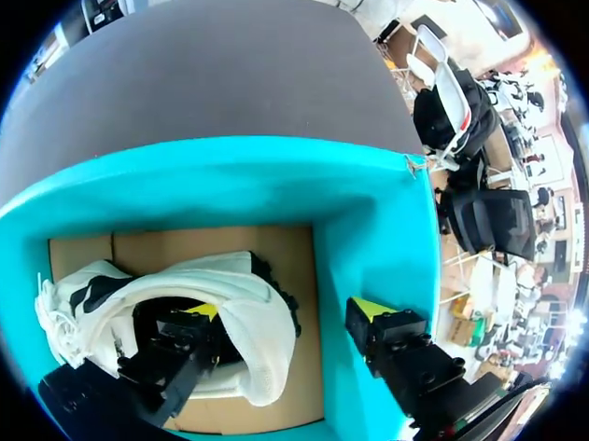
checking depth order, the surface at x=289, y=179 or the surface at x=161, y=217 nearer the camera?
the surface at x=289, y=179
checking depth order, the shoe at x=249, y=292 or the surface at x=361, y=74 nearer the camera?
the shoe at x=249, y=292
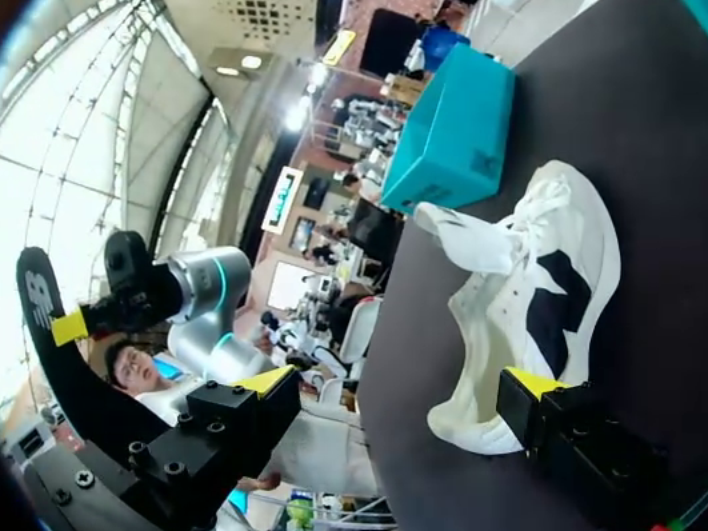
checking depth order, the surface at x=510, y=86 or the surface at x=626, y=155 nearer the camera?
the surface at x=626, y=155
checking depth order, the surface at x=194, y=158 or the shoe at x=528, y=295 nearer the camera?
the shoe at x=528, y=295
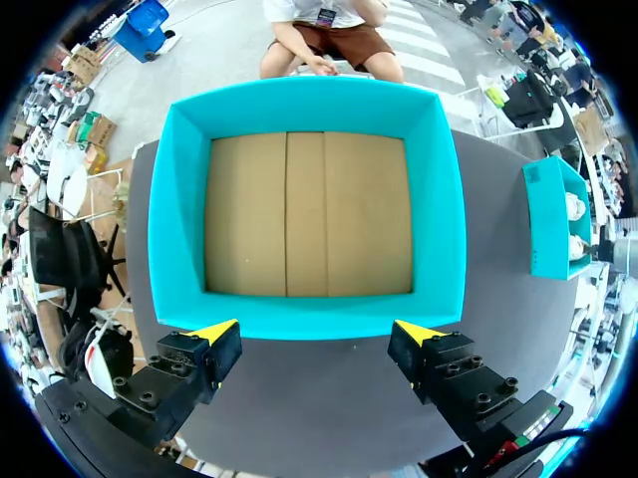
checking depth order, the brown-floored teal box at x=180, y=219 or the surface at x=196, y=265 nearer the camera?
the brown-floored teal box at x=180, y=219
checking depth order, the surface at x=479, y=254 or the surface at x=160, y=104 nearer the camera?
the surface at x=479, y=254
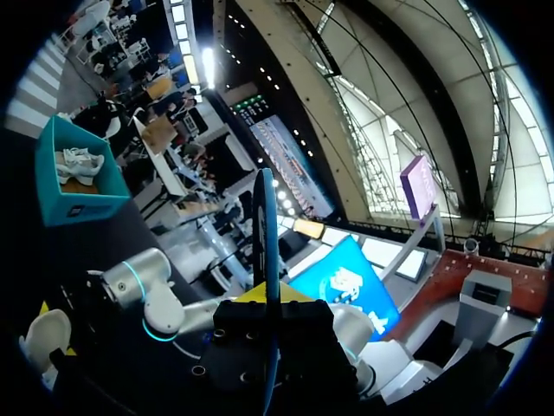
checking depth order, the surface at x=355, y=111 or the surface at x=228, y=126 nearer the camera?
the surface at x=355, y=111
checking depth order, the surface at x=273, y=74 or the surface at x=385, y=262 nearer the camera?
the surface at x=385, y=262
